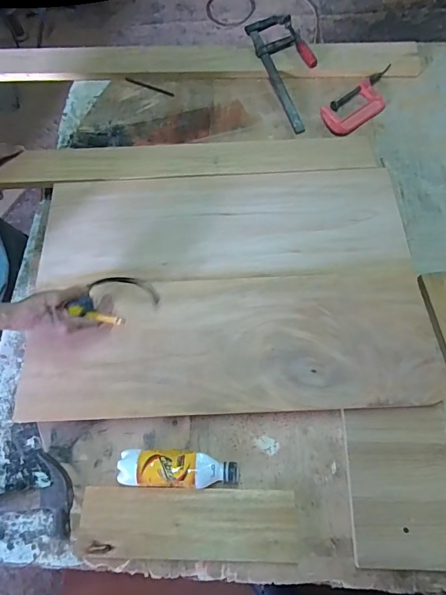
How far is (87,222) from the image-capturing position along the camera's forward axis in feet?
2.76

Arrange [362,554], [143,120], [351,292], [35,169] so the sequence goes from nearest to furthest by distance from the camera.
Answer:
[362,554] → [351,292] → [35,169] → [143,120]

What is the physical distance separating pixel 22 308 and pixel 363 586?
67.4 cm

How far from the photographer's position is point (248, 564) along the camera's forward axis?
61.0 cm

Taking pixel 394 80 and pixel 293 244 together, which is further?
pixel 394 80

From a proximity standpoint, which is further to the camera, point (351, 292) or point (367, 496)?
point (351, 292)

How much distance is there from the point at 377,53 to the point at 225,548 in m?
1.21

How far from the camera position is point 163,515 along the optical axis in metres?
0.63

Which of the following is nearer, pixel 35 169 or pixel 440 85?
pixel 35 169

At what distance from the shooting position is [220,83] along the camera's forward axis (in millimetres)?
1046

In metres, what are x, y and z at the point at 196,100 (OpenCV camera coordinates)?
(-0.068, -0.516, 1.028)

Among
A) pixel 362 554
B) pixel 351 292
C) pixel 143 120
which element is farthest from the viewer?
pixel 143 120

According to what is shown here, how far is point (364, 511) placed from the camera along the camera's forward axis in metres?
0.63

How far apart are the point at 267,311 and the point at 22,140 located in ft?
6.97

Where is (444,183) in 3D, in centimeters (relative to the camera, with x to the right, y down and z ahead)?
(50.7, -26.2, 89.9)

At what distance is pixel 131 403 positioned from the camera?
0.67m

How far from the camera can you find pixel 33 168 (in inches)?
34.94

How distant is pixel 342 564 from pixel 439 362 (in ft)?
1.24

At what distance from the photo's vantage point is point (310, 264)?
0.77 meters

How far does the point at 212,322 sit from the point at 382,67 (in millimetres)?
831

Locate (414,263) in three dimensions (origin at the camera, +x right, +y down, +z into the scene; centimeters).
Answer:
(39.1, -7.0, 80.1)

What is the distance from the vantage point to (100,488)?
657mm

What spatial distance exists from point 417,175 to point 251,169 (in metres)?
0.39
